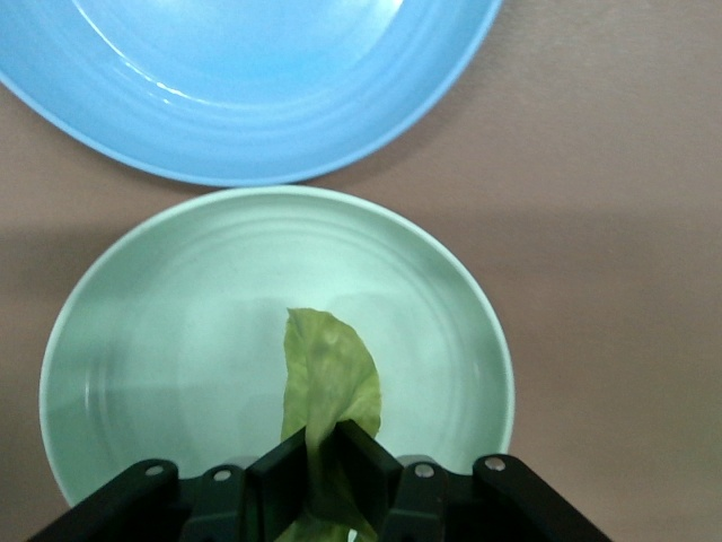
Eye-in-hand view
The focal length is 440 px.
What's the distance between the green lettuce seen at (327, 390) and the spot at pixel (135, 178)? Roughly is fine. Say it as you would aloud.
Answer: Five inches.
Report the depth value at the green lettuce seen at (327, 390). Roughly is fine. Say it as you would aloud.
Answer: Six inches.
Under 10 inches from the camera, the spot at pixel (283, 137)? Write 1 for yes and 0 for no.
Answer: 1
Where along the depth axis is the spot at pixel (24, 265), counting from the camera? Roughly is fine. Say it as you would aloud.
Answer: Seven inches.
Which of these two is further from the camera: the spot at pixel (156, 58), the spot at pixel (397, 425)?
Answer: The spot at pixel (397, 425).
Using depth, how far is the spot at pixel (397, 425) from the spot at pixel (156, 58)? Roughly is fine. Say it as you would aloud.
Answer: Eight inches.
